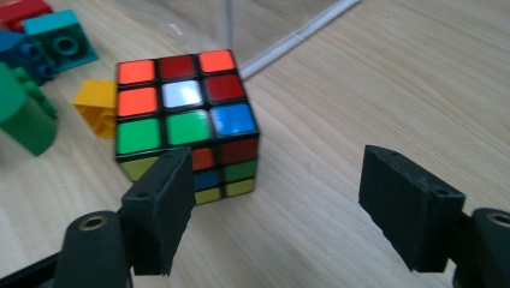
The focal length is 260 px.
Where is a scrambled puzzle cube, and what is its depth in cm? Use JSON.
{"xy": [184, 108], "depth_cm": 10.8}
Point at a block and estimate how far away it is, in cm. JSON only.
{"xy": [94, 99], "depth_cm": 14.1}
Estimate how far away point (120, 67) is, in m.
0.11
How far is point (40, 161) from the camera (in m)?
0.15
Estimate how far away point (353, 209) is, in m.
0.15
